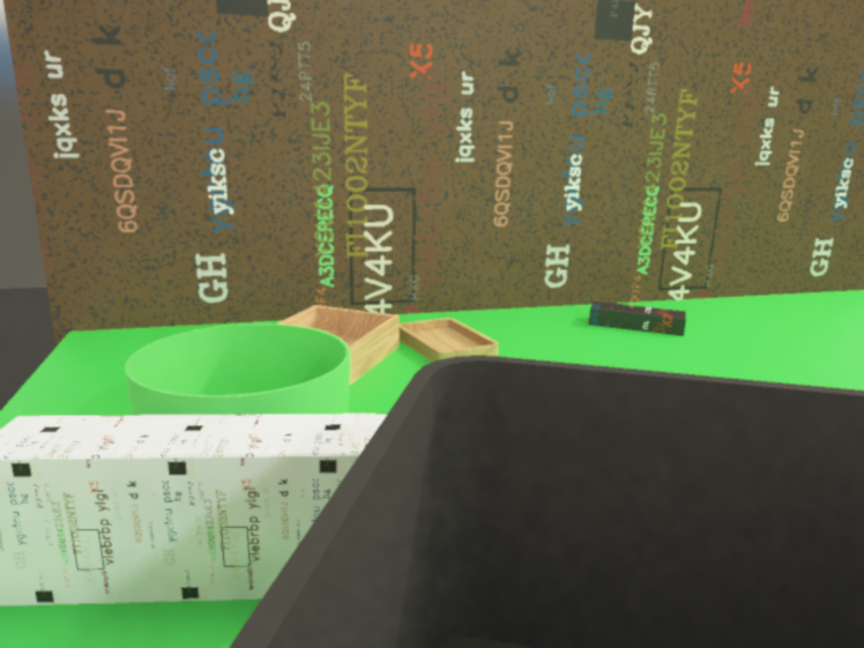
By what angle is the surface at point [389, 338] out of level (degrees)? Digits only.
90
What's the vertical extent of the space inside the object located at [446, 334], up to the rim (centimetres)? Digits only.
0.8
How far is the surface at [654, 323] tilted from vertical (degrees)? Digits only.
1
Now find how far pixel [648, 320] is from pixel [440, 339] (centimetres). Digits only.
19.1
